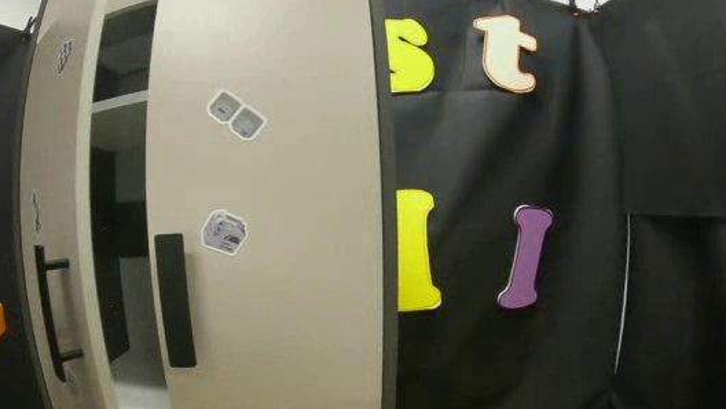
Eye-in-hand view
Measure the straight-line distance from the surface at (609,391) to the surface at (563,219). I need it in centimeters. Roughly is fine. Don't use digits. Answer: fifty-eight centimetres
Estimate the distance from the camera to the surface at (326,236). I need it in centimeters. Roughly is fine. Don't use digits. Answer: forty centimetres
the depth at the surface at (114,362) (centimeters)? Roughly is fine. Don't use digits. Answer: fifty-five centimetres
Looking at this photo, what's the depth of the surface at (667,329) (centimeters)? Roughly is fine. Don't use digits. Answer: seventy-six centimetres
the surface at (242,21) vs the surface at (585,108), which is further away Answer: the surface at (585,108)
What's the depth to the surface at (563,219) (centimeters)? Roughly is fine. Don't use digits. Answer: ninety-four centimetres
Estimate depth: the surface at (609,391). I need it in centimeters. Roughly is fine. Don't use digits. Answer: ninety-one centimetres
